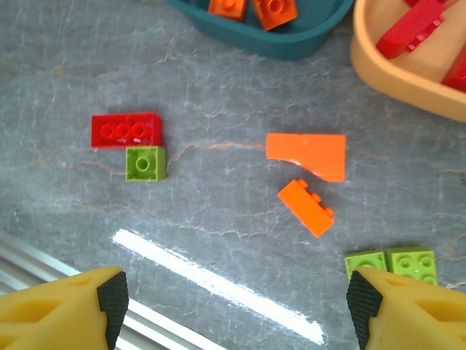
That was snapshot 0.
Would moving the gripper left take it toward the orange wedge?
no
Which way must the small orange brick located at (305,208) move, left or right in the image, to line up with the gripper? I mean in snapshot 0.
left
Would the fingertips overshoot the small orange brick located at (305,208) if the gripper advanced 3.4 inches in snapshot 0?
no
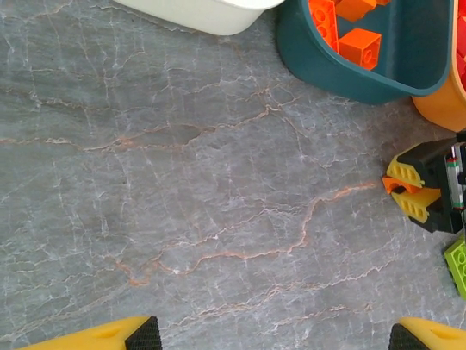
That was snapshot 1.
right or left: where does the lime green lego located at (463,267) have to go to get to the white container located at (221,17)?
left
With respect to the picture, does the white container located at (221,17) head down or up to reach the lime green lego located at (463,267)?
down
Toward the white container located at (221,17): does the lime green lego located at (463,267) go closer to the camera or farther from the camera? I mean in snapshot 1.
closer
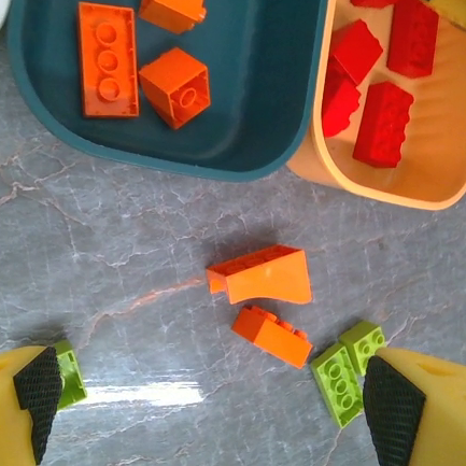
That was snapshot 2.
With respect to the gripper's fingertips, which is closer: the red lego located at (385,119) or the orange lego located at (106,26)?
the orange lego
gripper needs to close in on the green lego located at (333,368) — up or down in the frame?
down
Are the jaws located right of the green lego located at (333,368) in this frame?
no
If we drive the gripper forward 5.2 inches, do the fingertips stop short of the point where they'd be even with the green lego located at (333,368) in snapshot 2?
yes
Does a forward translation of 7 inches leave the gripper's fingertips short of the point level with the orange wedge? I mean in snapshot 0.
no
